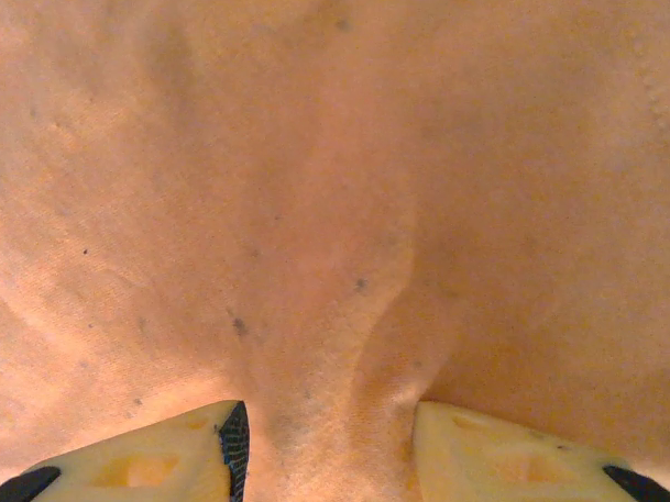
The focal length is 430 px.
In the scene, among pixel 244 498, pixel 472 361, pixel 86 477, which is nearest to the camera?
pixel 86 477

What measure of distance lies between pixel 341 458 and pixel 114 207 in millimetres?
77

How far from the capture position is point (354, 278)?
0.278ft

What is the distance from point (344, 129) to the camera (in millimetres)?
77

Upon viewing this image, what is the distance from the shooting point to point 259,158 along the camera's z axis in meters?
0.083

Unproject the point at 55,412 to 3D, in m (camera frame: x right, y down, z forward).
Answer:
(-0.080, 0.047, 0.121)

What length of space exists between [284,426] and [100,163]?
7.2 cm

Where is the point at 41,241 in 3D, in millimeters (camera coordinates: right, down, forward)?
(-72, -2, 104)

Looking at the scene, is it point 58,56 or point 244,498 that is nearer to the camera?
point 58,56

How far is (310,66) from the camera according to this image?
75mm

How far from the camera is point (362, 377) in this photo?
0.091m

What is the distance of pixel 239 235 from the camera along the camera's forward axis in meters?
0.089

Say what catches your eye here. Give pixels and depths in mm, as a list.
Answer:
- wrinkle (384, 320): 86 mm

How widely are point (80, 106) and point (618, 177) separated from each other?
0.102m

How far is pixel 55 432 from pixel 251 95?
0.378 feet

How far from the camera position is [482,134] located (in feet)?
0.234

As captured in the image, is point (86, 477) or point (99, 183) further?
point (99, 183)

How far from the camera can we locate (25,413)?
0.125m
